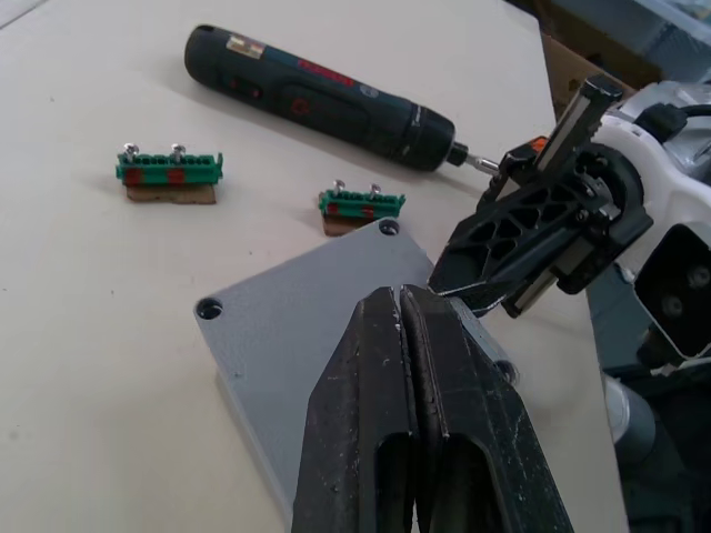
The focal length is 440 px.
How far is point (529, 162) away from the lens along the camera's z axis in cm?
17.6

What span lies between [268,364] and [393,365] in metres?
0.074

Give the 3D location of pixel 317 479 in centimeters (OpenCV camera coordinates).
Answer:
(-0.5, 2.7, 5.5)

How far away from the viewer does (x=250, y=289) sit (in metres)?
0.144

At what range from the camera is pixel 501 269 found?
0.145m

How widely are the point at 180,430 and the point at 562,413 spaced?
0.190 meters

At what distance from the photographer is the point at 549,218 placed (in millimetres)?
164

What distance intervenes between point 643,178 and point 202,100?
0.783 ft

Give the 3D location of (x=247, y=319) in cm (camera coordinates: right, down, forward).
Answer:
(-3.4, 1.7, 13.8)

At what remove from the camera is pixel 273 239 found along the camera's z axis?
227mm

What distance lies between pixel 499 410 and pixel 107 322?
16.5cm

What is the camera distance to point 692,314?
158 millimetres

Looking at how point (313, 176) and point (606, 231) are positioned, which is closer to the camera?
point (606, 231)

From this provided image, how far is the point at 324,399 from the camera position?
2.54 inches

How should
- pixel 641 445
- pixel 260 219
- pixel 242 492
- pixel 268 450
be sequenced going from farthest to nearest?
pixel 641 445 → pixel 260 219 → pixel 242 492 → pixel 268 450

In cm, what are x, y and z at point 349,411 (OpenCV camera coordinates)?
(-0.1, 2.1, 6.2)

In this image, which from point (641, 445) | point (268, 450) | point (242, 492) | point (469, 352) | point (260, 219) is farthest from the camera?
point (641, 445)

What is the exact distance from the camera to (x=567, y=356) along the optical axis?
257mm

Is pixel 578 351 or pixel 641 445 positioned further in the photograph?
pixel 641 445

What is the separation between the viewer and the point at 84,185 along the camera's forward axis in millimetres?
205

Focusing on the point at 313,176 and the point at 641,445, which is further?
the point at 641,445
